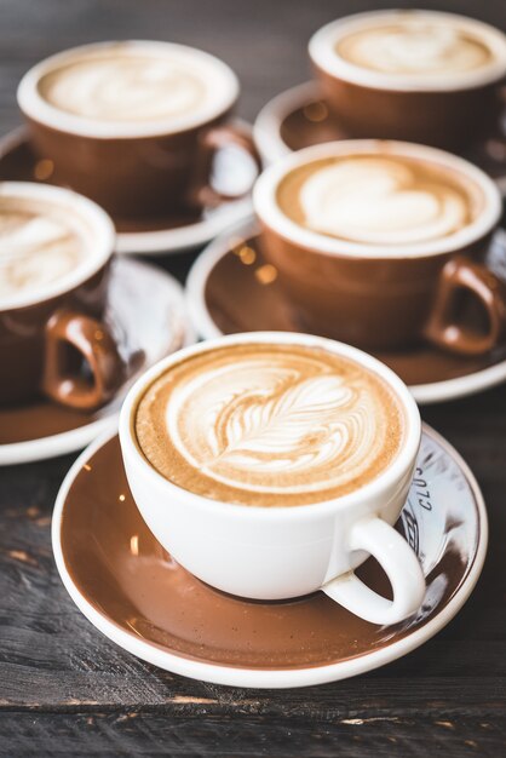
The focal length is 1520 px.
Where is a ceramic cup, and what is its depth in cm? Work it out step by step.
Pixel: (287, 530)
Endpoints: (125, 460), (418, 562)
Size in pixels = sqrt((418 - 125)^2 + (562 - 460)^2) = 310 px
Actual size: about 9.7 cm
Depth = focal length * actual size / size in pixels = 1520 * 9.7 / 310 = 47.6 cm
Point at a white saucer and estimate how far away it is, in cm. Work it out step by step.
Pixel: (241, 626)
Endpoints: (63, 583), (477, 579)
Size in pixels = sqrt((477 - 63)^2 + (583 - 579)^2) = 414 px
Actual size: about 13.6 cm
Depth = focal length * actual size / size in pixels = 1520 * 13.6 / 414 = 49.9 cm
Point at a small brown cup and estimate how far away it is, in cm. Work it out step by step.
Pixel: (139, 145)
Endpoints: (28, 124), (256, 158)
Size in pixels = sqrt((256 - 28)^2 + (158 - 124)^2) = 231 px
Actual size: about 11.2 cm
Depth = focal length * actual size / size in pixels = 1520 * 11.2 / 231 = 73.7 cm
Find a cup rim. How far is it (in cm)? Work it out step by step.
Pixel: (276, 511)
Endpoints: (119, 424), (419, 434)
Size in pixels = sqrt((419 - 119)^2 + (434 - 424)^2) = 300 px
Actual size: about 9.7 cm
Depth = focal length * actual size / size in pixels = 1520 * 9.7 / 300 = 49.1 cm
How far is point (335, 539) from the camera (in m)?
0.47
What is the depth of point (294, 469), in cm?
48.9
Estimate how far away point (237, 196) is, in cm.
77.4
